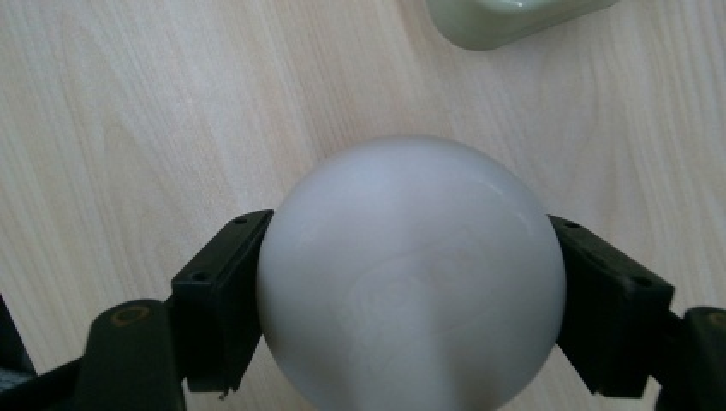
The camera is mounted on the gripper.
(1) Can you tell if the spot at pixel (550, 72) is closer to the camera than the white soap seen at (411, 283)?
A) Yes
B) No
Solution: B) No
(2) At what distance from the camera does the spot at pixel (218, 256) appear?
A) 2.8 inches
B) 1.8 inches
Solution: A) 2.8 inches
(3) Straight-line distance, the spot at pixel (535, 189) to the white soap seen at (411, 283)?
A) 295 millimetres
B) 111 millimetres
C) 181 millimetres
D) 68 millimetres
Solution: B) 111 millimetres
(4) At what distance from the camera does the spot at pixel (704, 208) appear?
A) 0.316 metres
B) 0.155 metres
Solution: B) 0.155 metres
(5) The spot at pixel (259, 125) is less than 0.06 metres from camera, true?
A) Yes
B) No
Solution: B) No
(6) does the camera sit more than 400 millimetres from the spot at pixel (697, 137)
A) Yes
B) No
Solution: B) No
